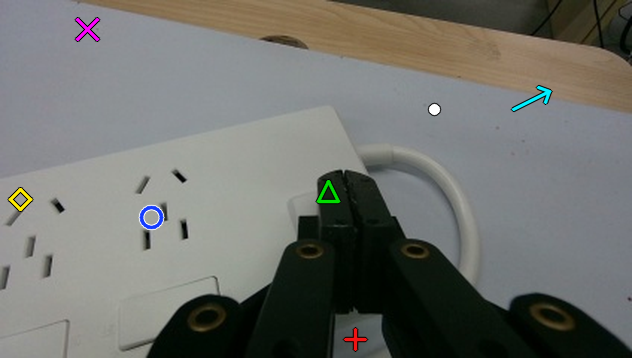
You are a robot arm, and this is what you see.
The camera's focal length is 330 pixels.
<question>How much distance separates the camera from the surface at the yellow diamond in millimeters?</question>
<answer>119</answer>
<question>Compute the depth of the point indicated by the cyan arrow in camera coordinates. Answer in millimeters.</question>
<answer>219</answer>
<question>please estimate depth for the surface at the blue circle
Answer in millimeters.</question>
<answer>115</answer>
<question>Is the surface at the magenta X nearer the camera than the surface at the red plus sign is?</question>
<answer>nope</answer>
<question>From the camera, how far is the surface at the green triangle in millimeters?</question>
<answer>92</answer>
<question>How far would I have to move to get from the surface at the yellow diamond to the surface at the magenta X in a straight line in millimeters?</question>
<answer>157</answer>
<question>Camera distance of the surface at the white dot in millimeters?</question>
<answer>179</answer>
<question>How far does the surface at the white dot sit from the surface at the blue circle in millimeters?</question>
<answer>149</answer>
